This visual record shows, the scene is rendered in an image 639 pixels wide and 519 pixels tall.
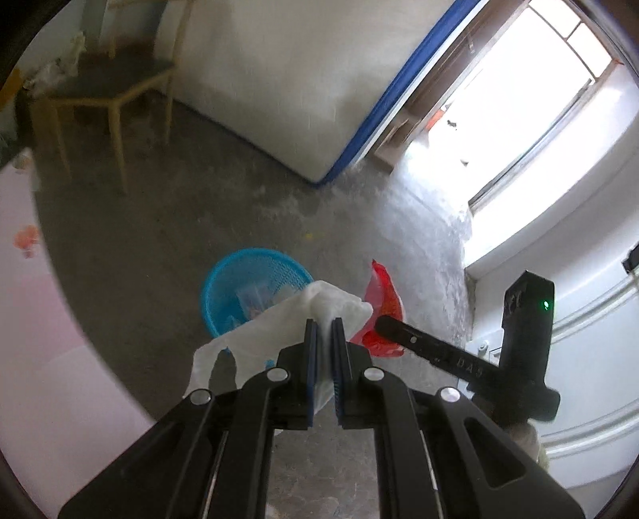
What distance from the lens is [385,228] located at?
1.099 metres

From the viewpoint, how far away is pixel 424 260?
1.125 m

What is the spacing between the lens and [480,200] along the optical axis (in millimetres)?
1789

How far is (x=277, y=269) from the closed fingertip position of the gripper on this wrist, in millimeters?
433

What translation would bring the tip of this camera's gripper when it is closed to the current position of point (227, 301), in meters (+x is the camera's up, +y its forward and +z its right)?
(-0.041, 0.406, -0.212)

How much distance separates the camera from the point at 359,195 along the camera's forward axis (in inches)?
44.90

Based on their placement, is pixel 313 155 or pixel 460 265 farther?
pixel 460 265

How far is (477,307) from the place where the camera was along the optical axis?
1.137 metres

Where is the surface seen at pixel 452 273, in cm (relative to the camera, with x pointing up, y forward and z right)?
(-2.5, 120.1, 72.5)

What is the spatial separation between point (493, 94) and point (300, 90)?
9.581 ft

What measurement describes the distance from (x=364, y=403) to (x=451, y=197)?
6.769 feet

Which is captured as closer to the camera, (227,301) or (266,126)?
(227,301)

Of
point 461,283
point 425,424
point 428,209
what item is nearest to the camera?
point 425,424

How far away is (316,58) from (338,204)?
627 mm

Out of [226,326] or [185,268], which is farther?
[185,268]

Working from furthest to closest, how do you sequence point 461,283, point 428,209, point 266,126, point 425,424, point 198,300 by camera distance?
point 428,209 → point 461,283 → point 266,126 → point 198,300 → point 425,424

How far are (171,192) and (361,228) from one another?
0.769 metres

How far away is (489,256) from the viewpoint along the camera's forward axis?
1162 mm

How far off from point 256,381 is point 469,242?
178.0 cm

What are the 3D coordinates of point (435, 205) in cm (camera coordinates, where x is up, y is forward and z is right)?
(42.8, 149.2, 78.5)

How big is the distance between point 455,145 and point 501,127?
1.060 metres

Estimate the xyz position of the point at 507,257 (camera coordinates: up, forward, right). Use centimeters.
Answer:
(6.5, 109.8, 106.4)

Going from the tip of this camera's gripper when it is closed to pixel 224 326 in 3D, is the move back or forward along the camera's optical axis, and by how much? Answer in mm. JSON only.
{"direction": "forward", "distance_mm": 396}

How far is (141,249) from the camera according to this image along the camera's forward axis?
592 mm

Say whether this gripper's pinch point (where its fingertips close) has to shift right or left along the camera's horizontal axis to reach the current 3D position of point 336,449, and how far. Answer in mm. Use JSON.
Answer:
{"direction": "right", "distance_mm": 46}

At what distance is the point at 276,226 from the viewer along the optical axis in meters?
0.840

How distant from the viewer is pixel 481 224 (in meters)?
1.518
